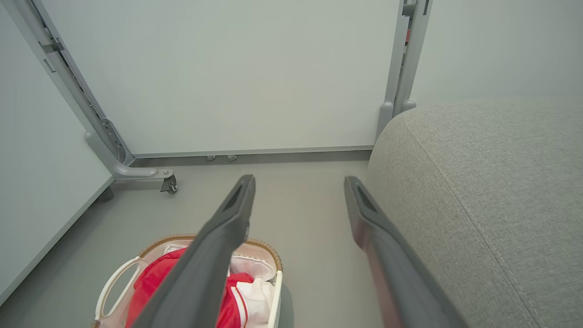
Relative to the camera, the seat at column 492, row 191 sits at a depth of 24 centimetres.
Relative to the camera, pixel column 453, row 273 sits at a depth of 23 centimetres.
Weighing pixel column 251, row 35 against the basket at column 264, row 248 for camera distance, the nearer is the basket at column 264, row 248.
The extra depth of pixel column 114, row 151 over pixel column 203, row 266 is 74 centimetres.
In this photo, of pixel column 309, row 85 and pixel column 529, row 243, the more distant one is pixel column 309, row 85.
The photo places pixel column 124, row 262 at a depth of 60 centimetres.
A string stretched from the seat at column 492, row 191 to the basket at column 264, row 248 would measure 36 centimetres.
